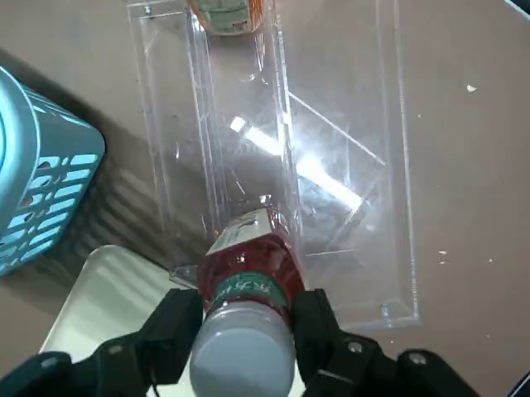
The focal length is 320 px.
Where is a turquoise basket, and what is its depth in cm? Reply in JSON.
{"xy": [52, 152], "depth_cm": 26.7}
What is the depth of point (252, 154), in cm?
38.1
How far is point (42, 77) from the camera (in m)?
0.373
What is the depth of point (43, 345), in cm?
41.1
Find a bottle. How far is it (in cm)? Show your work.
Location: (224, 16)
Edge pixels: (197, 17), (262, 17)
Apparent span = 262 - 197 = 65 px
Real span ≈ 5.6 cm
Distance = focal length · real span / apparent span = 320 · 5.6 / 65 = 27.6 cm
